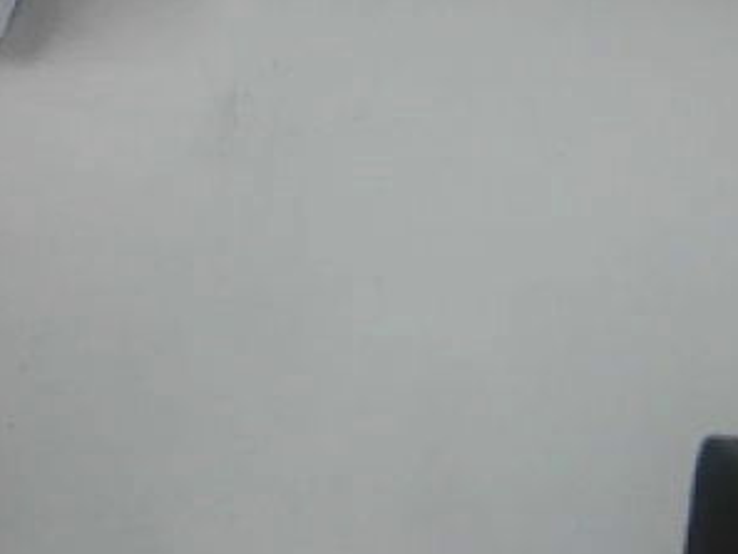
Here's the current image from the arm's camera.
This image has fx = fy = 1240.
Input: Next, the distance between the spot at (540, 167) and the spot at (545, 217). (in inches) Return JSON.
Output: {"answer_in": 1.1}
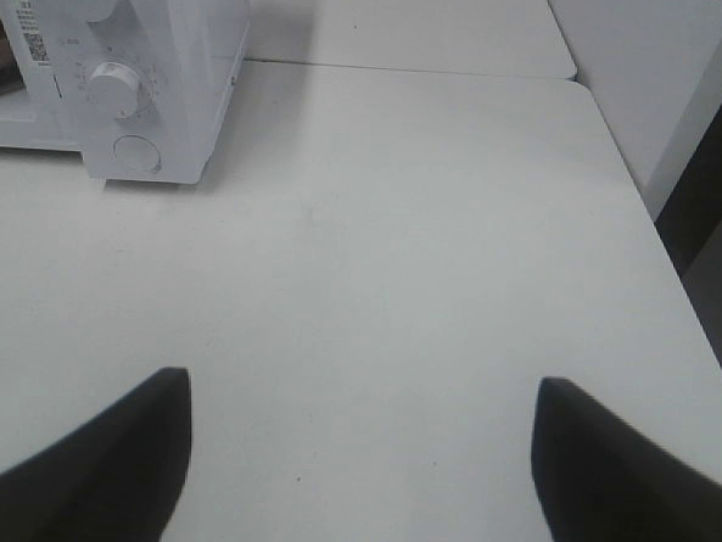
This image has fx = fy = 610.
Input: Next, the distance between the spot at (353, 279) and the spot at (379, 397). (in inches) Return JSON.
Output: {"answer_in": 4.1}
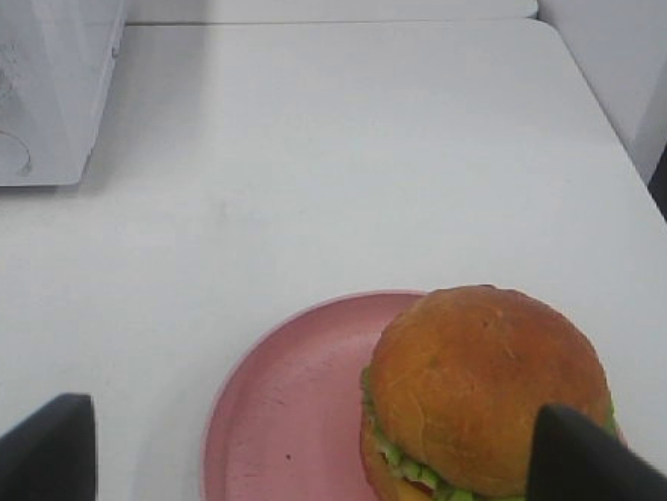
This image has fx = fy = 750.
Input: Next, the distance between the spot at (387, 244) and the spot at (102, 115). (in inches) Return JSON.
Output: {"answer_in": 9.2}
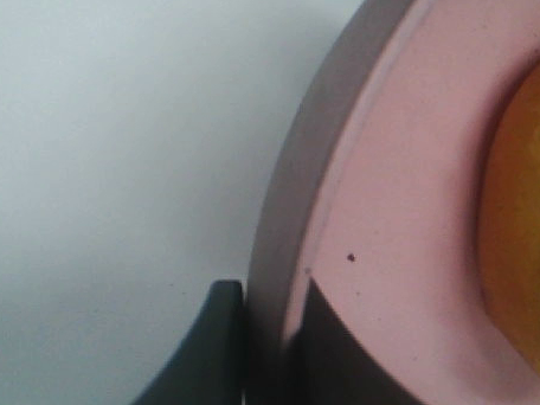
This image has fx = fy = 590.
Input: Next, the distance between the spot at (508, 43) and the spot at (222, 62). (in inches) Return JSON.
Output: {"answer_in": 4.4}
